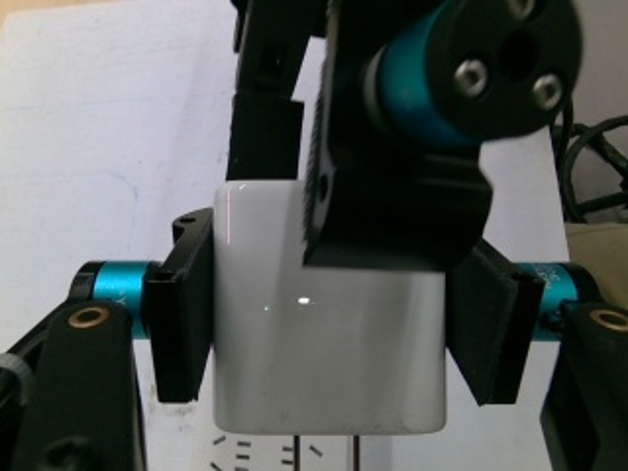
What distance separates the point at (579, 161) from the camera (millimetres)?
967

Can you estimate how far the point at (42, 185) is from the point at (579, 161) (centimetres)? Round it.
103

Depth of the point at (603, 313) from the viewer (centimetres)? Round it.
7

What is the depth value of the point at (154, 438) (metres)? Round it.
0.26

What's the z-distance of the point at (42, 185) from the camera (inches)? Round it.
13

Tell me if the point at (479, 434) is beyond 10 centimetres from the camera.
yes

